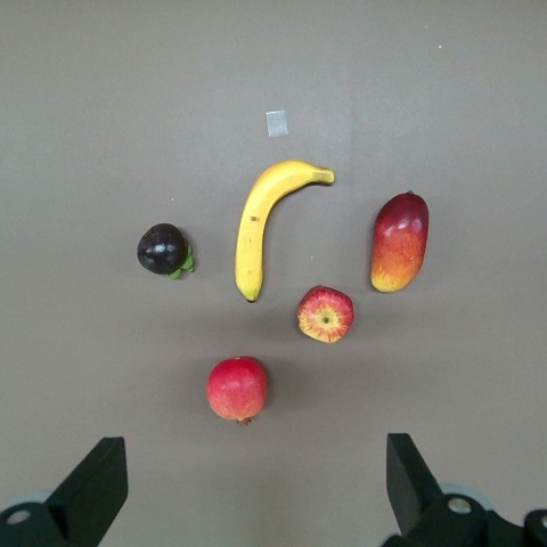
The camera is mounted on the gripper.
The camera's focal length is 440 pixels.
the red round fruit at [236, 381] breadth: 7.3 centimetres
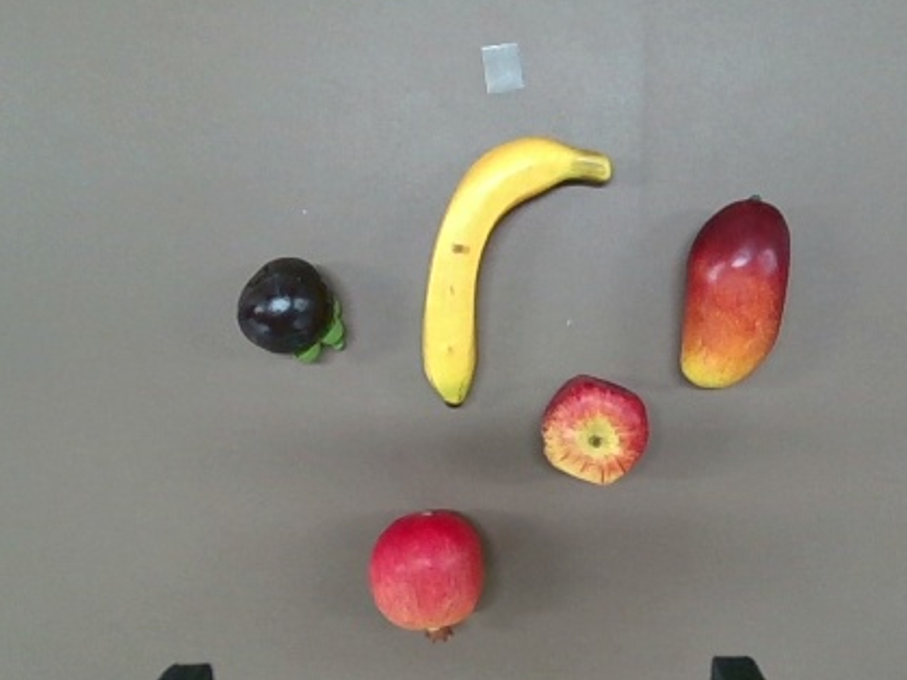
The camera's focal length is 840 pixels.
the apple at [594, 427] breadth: 6.5 centimetres
